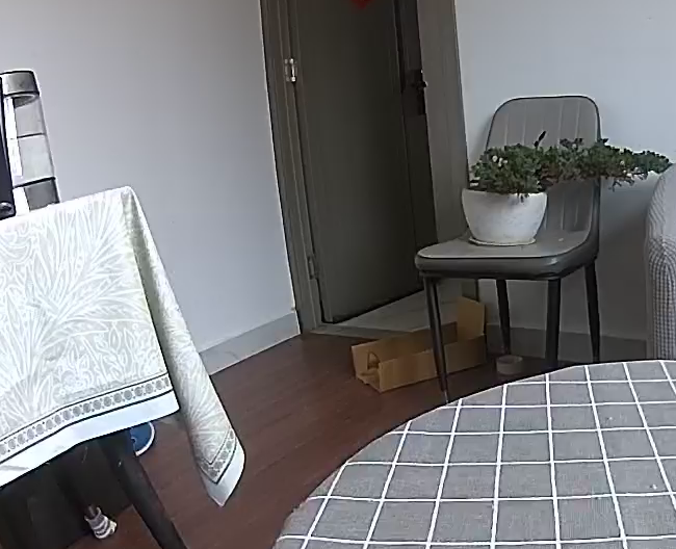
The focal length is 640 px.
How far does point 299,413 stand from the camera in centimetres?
185.8

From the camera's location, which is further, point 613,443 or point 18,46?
point 18,46

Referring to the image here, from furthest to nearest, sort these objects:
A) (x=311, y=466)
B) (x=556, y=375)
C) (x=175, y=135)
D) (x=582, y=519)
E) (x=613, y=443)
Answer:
(x=175, y=135) → (x=311, y=466) → (x=556, y=375) → (x=613, y=443) → (x=582, y=519)

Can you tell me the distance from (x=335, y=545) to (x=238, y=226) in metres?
2.23

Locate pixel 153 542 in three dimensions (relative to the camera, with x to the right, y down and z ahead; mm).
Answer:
(-426, 556, 1274)

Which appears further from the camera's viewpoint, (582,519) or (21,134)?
(21,134)

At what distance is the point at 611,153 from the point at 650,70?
323 mm

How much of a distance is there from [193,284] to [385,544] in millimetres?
2118

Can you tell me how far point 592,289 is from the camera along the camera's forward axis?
5.566 feet

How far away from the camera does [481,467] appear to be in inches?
14.19

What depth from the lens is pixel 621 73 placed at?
5.301ft

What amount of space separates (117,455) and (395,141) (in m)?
2.39

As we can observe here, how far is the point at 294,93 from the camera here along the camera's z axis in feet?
8.52

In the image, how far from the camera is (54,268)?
2.319 feet

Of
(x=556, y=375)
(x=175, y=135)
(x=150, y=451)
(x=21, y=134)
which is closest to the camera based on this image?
(x=556, y=375)

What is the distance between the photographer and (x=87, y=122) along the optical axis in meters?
2.01

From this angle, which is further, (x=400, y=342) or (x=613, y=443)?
(x=400, y=342)

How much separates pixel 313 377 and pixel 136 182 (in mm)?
927

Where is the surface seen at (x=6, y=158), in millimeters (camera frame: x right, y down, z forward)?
(-438, -171, 753)

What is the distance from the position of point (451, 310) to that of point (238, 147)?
1.04 metres

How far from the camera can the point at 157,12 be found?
2.15 metres

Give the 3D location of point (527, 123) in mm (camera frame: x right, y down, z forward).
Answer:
(529, -457, 1777)

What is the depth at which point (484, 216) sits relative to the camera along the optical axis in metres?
1.61
